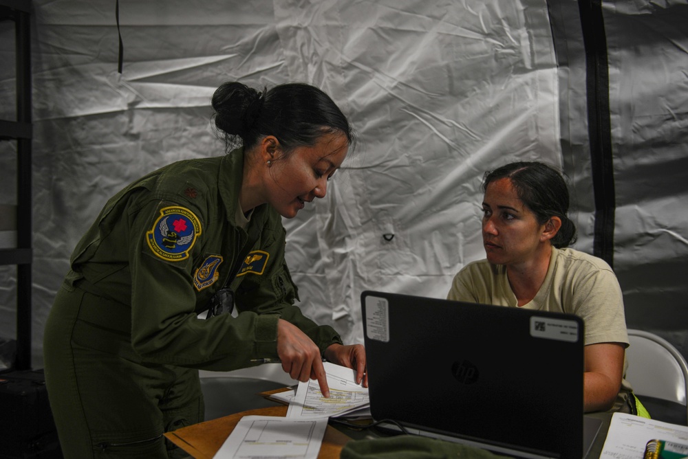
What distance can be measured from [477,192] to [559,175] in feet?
1.00

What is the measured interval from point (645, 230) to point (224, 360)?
127 centimetres

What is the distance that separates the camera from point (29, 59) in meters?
2.41

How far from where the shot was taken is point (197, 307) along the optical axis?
4.61 feet

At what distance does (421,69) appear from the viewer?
1.89 m

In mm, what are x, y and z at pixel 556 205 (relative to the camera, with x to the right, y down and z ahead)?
(580, -65, 1581)

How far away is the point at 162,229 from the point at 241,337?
250mm

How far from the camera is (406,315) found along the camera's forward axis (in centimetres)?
92

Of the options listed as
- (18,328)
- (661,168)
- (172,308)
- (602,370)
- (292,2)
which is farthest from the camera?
(18,328)

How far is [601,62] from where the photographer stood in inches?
66.3

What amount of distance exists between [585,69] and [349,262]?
98cm

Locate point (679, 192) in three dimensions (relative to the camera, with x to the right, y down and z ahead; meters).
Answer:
(0.94, -0.11, 1.62)

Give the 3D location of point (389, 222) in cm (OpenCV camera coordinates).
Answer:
(16, -3, 201)

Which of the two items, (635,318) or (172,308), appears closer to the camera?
(172,308)

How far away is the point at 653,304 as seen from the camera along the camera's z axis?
5.50ft

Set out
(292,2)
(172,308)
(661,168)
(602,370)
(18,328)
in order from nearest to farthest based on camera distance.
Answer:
(172,308) < (602,370) < (661,168) < (292,2) < (18,328)

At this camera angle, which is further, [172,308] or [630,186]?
[630,186]

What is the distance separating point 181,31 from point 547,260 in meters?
1.57

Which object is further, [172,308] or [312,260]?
[312,260]

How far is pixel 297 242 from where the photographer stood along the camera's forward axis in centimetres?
215

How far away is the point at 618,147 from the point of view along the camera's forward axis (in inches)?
66.4

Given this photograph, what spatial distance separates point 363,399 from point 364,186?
987 millimetres

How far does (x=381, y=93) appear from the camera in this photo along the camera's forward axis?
1.95 meters
